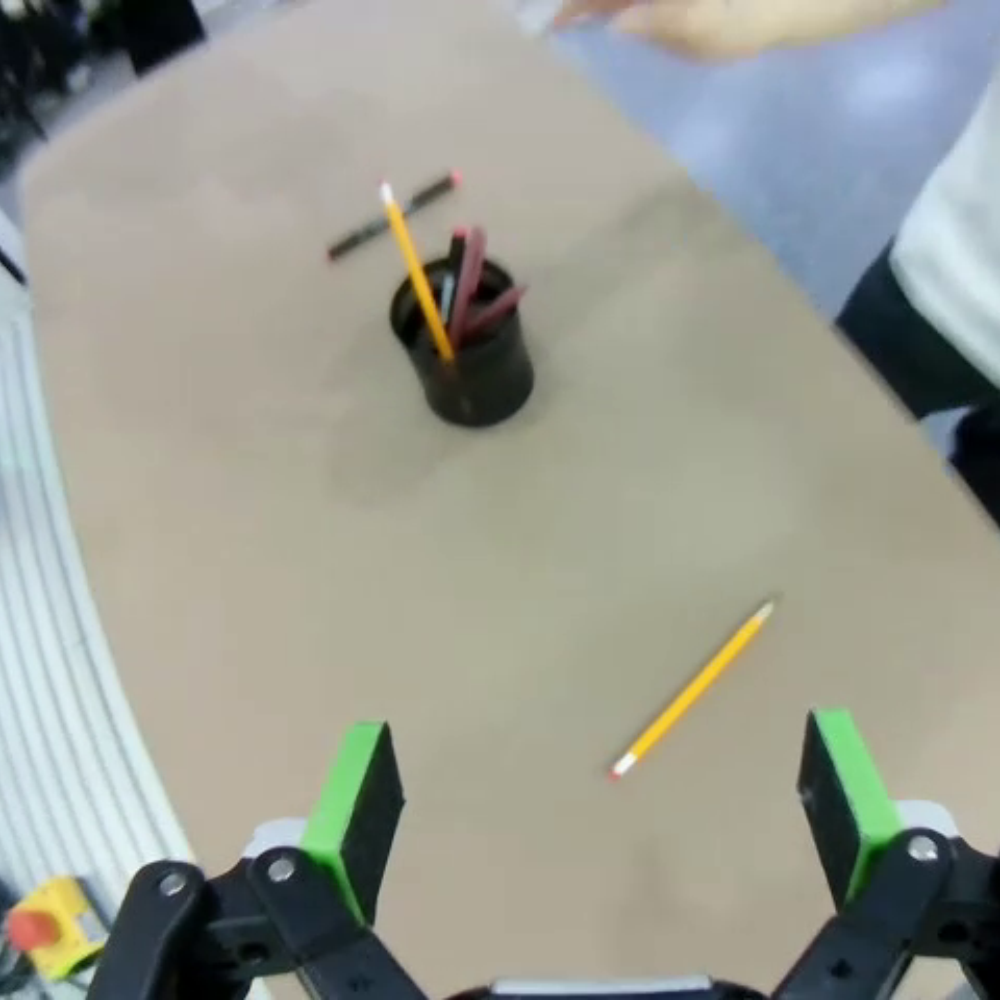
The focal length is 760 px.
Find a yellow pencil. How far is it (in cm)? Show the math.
Pixel: (761, 615)
Opposite edges: (612, 778), (776, 601)
Span in pixels = √((776 - 612)² + (778 - 601)²) = 241 px
True span ≈ 15.4 cm
Depth = focal length · true span / span in pixels = 760 · 15.4 / 241 = 48.6 cm
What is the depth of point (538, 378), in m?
0.546
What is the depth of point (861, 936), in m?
0.076
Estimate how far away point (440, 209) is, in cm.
60.5
